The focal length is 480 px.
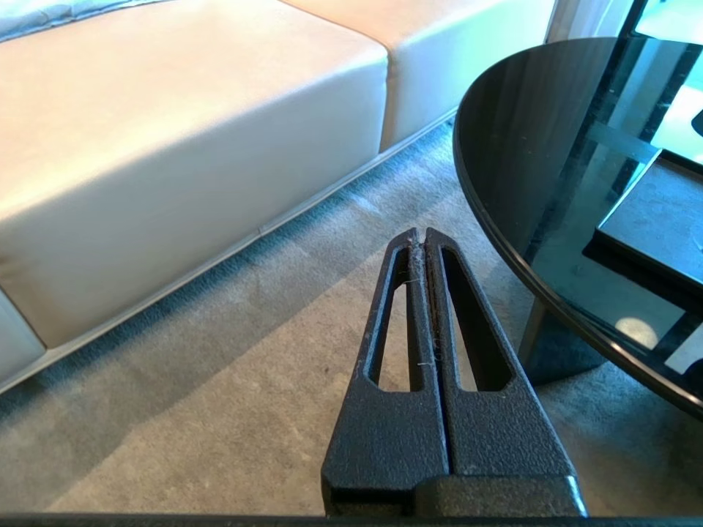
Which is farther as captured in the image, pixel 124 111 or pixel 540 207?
pixel 124 111

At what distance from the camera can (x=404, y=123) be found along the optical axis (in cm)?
120.3

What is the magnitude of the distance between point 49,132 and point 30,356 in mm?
334

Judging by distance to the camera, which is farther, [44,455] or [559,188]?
[44,455]

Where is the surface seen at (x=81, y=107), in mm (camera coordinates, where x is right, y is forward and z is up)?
(-398, 736, 231)

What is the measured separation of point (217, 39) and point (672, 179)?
81.2 centimetres

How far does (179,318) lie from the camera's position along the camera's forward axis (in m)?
1.01

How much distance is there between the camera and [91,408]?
875 millimetres

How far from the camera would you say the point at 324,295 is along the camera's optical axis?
1057 mm

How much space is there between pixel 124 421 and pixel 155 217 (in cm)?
37.2

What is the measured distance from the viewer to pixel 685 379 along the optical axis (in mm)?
421

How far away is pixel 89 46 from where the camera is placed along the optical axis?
0.87m

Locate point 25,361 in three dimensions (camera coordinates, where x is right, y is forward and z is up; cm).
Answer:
(-49.1, 74.8, -14.8)

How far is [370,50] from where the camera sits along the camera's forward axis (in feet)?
3.20

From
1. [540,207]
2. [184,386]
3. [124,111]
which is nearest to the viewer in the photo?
[540,207]

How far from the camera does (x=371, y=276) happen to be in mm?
1092

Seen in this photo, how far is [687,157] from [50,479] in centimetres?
110.9

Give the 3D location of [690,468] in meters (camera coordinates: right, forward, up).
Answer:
(0.592, 0.788, -0.358)

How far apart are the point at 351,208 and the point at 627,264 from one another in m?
0.81

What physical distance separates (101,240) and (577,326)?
641mm

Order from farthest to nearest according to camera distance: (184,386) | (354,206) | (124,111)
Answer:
(354,206) → (184,386) → (124,111)

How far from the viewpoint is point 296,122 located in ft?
2.92

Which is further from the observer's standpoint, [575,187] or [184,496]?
[184,496]
